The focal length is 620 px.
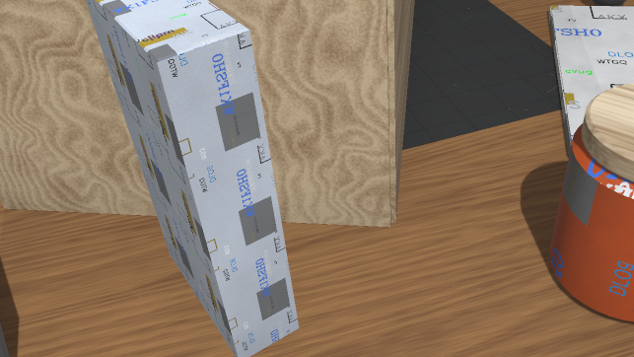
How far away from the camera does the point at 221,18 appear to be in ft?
0.810

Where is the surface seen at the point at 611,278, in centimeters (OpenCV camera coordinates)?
(15.3, 5.2, 32.2)

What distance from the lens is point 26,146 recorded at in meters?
0.418

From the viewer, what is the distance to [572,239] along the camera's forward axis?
333 millimetres

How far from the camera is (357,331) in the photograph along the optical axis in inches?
13.82

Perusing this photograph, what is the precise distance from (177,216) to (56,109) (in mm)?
134

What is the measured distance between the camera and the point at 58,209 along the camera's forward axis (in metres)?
0.454

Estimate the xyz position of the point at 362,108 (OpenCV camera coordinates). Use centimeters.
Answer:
(2.6, -4.0, 35.6)

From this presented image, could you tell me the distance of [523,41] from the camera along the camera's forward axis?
1.943ft

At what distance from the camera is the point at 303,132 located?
374 millimetres

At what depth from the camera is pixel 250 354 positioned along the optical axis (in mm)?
343

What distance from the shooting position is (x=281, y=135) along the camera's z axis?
0.378 metres

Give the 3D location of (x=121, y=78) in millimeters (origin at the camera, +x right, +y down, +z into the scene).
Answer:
(-95, -49, 299)
